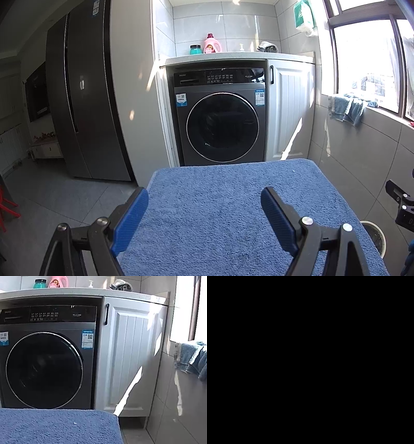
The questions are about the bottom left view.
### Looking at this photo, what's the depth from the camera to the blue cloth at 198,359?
27.8 in.

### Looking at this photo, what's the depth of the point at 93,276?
59.8 in.

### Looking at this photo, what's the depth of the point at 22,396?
40.0 in.

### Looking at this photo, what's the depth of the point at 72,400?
41.7 in.

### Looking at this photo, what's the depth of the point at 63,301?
38.2 in.

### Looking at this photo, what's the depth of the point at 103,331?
40.8 in.

